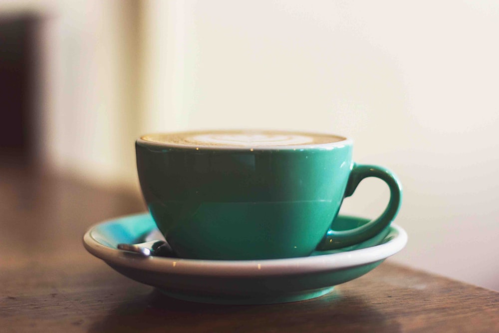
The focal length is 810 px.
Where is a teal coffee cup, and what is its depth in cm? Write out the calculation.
Position in the image: (255, 192)
Opposite edges: (141, 186), (400, 198)
Apparent span = sqrt((400 - 141)^2 + (198 - 186)^2) = 259 px
True span ≈ 11.7 cm
Distance from the camera = focal length * true span / apparent span = 810 * 11.7 / 259 = 36.6 cm
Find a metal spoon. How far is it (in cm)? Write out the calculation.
Position in the image: (149, 248)
Opposite edges: (117, 246), (173, 250)
Apparent span = sqrt((173 - 117)^2 + (250 - 246)^2) = 56 px
True span ≈ 2.7 cm
Distance from the camera = focal length * true span / apparent span = 810 * 2.7 / 56 = 39.1 cm
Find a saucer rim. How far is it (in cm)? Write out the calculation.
Position in the image: (244, 265)
Opposite edges: (85, 247), (399, 250)
Apparent span = sqrt((399 - 85)^2 + (250 - 247)^2) = 314 px
True span ≈ 12.9 cm
Distance from the camera = focal length * true span / apparent span = 810 * 12.9 / 314 = 33.3 cm
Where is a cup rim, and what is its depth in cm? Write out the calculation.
Position in the image: (240, 148)
Opposite edges: (135, 141), (353, 142)
Apparent span = sqrt((353 - 135)^2 + (142 - 141)^2) = 218 px
True span ≈ 9.8 cm
Distance from the camera = focal length * true span / apparent span = 810 * 9.8 / 218 = 36.4 cm
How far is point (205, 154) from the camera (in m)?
0.351
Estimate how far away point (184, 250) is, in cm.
37.9
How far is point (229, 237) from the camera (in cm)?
36.3
